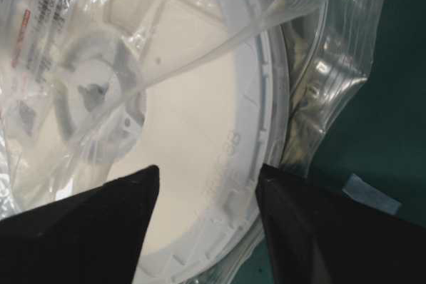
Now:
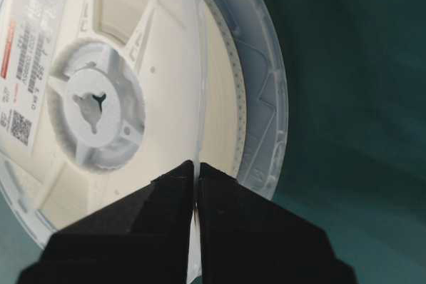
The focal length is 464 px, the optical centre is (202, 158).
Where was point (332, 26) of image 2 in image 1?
out of view
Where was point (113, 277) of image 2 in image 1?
on the gripper
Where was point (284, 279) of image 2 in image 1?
on the gripper
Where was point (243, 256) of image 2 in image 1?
on the gripper
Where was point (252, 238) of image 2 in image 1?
on the gripper
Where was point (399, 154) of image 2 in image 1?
out of view
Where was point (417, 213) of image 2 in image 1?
out of view
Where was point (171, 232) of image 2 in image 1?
on the gripper
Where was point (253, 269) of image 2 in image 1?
on the gripper
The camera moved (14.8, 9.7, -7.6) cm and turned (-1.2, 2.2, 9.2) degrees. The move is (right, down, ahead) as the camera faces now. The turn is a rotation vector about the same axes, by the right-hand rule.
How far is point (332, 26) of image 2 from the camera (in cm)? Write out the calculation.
Match in image 1: out of view, so can't triangulate
Depth ~ 15.7 cm
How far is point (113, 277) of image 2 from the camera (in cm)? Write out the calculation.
Match in image 1: it moves with the camera, so can't triangulate
Depth ~ 7.9 cm
